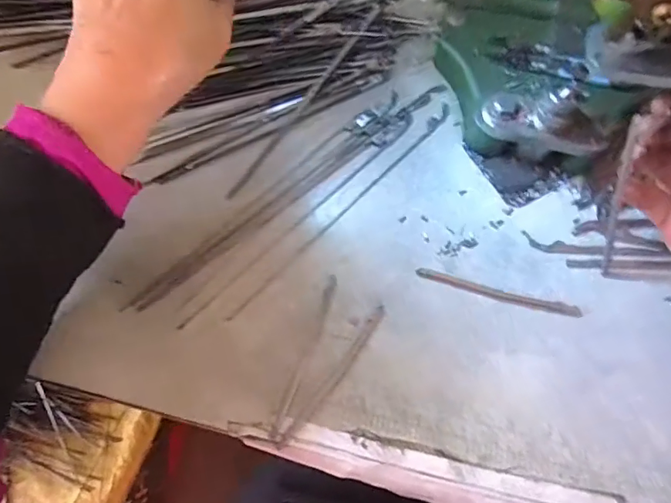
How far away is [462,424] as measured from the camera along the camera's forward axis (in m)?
0.273

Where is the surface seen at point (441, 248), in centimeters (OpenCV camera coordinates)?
(6.7, -0.2, 31.0)

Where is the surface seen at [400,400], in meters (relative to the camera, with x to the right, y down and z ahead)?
(0.037, 0.084, 0.277)

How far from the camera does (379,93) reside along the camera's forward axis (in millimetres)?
347

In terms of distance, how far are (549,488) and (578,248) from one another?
0.143 meters

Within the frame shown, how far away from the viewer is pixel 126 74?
0.231m

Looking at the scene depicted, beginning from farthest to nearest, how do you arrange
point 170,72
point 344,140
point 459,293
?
1. point 344,140
2. point 459,293
3. point 170,72

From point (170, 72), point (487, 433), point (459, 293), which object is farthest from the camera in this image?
point (459, 293)

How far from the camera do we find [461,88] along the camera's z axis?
0.344 metres

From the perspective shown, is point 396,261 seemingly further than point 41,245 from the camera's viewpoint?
Yes

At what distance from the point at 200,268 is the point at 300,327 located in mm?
73

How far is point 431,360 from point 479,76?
189mm

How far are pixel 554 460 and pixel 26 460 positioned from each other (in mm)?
455

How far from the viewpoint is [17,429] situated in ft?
1.494

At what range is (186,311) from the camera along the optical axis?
0.293 metres

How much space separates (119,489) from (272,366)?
26.7cm

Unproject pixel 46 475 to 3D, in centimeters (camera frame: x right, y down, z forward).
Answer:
(-26.8, 20.8, 45.9)

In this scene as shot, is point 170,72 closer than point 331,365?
Yes

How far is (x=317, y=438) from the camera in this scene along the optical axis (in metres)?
0.267

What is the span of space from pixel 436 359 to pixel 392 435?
49mm

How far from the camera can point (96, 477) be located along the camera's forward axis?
0.454m

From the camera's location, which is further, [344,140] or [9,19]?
[9,19]

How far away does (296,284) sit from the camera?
0.987ft
